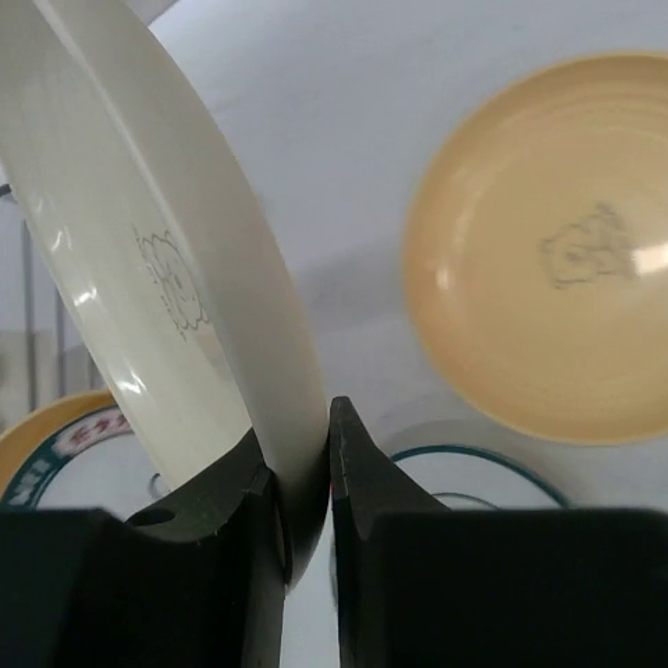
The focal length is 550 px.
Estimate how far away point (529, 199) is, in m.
0.305
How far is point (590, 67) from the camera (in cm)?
28.1
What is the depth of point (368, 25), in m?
0.382
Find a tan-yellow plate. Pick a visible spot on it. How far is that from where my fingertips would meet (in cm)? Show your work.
Where the fingertips would meet: at (313, 409), depth ≈ 14.9 cm
Tan-yellow plate: at (590, 240), depth ≈ 28.8 cm
Ahead = object depth - fingertip depth = 28.8 - 14.9 = 13.9 cm
Right of the fingertips ≈ 14.1 cm
Down from the fingertips ≈ -7.1 cm
Straight-line distance = √(ahead² + right² + down²) = √(13.9² + 14.1² + (-7.1)²) = 21.0 cm
